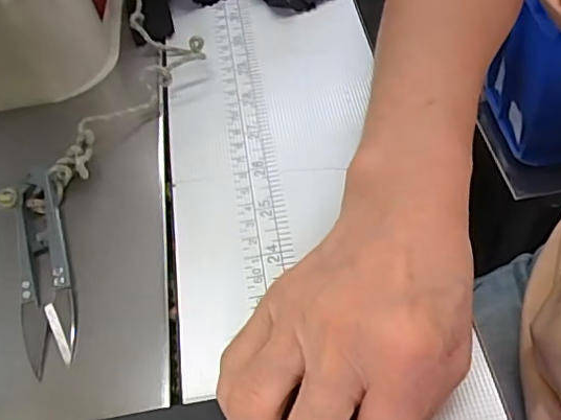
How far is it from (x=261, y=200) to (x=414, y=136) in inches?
3.23

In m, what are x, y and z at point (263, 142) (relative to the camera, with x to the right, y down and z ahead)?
(-0.009, -0.035, 0.306)

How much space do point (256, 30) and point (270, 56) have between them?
1.04 inches

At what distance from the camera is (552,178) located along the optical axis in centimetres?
57.6

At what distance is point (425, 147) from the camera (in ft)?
0.782

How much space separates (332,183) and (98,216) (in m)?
0.123

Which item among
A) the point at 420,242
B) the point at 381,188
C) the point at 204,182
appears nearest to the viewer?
the point at 420,242

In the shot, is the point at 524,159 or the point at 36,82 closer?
the point at 36,82

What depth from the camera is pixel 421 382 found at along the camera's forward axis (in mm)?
175

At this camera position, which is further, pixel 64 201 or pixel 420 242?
pixel 64 201

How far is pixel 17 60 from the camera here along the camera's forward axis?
1.040 feet

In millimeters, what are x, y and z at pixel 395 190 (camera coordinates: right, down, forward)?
(45, -8, 228)

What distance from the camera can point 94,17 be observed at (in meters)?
0.346

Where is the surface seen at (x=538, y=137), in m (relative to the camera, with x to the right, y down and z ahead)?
(0.253, -0.071, 0.571)

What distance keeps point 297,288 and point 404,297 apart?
0.038 metres

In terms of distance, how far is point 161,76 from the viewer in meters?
0.323

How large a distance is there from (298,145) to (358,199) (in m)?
0.076

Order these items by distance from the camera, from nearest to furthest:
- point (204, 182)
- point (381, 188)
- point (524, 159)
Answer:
1. point (381, 188)
2. point (204, 182)
3. point (524, 159)

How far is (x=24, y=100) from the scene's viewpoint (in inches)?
13.21

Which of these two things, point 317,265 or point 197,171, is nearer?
point 317,265

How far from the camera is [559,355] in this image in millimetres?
295

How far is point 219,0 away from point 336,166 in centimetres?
16.0

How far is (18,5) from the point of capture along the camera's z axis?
0.306m
